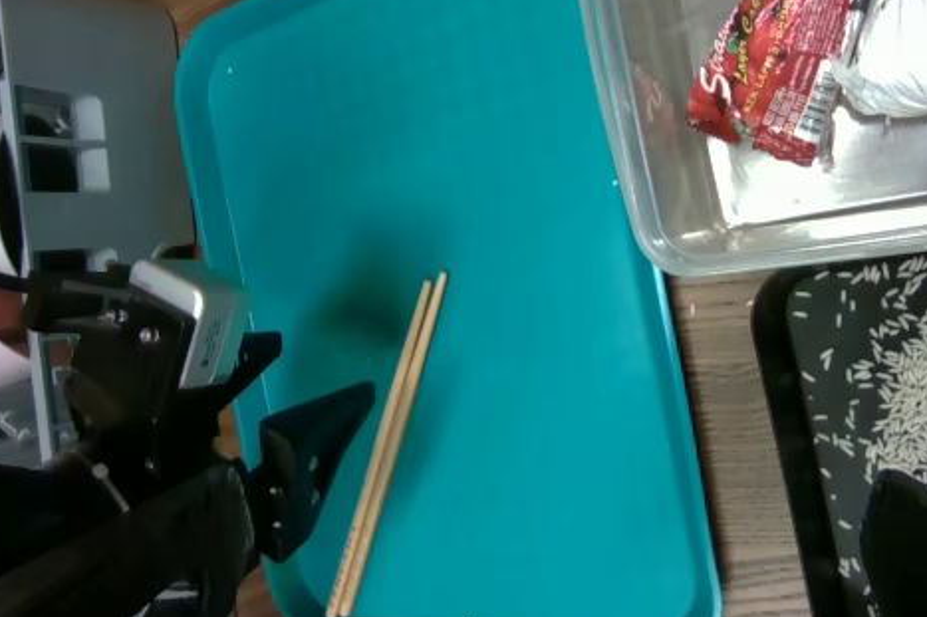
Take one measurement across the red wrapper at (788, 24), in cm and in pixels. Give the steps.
Physical size ≈ 4.5 cm
Edges: (737, 8), (845, 42)
Size in the image = √((845 - 737)² + (42 - 8)²) = 113 px
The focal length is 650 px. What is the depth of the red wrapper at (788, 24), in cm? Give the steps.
Distance from the camera = focal length × physical size / size in the image = 650 × 4.5 / 113 = 25.9 cm
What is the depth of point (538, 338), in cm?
34.8
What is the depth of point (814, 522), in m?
0.294
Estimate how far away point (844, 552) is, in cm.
28.9
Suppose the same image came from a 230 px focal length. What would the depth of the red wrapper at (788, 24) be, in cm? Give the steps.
Distance from the camera = focal length × physical size / size in the image = 230 × 4.5 / 113 = 9.2 cm
